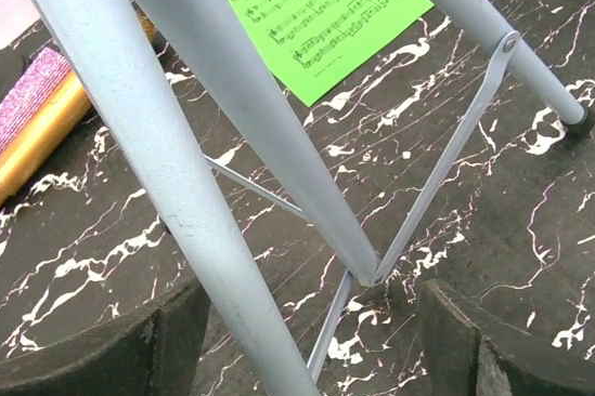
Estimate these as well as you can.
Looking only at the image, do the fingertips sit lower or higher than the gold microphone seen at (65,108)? In the image, the fingertips appear lower than the gold microphone seen at (65,108).
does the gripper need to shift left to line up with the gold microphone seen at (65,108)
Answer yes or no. yes
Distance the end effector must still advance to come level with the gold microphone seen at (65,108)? I'd say 29.6 cm.
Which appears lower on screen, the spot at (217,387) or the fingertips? In the photo, the spot at (217,387) appears lower than the fingertips.
